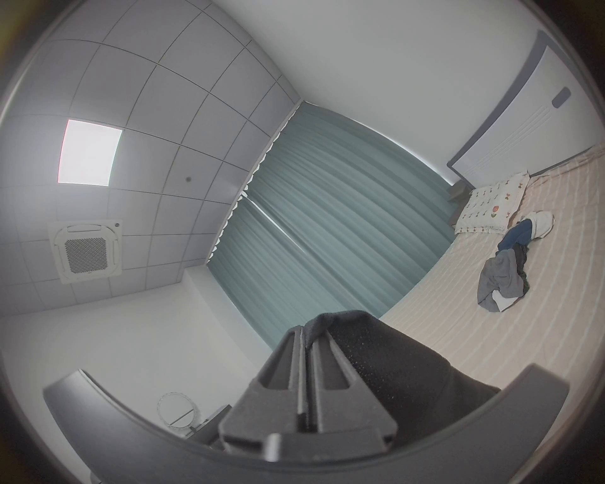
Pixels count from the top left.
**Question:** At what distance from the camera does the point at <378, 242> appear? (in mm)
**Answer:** 1686 mm

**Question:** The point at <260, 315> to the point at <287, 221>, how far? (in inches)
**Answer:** 60.8 in

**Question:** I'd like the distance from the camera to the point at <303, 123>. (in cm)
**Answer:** 197.1 cm

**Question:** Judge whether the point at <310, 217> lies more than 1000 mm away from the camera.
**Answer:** yes

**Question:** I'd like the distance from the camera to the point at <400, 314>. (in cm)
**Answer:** 112.1 cm

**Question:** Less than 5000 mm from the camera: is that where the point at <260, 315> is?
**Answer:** yes

